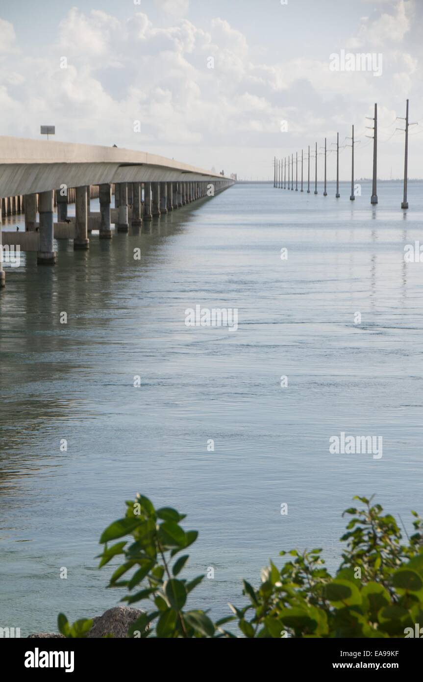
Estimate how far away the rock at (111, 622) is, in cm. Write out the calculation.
Edge pixels: (87, 635), (142, 611)
Real span: about 34.0 cm
Span in pixels = sqrt((142 - 87)^2 + (635 - 611)^2) = 60 px
Focal length: about 1070 px
Distance from the camera = focal length * real span / span in pixels = 1070 * 34.0 / 60 = 606.3 cm
